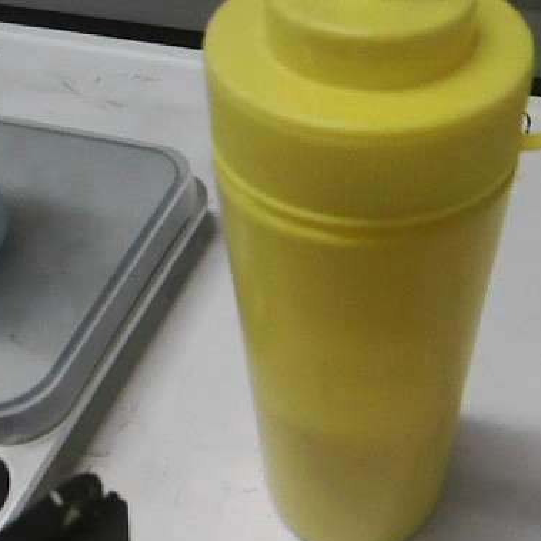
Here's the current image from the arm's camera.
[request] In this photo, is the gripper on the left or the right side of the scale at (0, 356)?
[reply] Right
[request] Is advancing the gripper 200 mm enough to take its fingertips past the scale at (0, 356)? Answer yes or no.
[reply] Yes
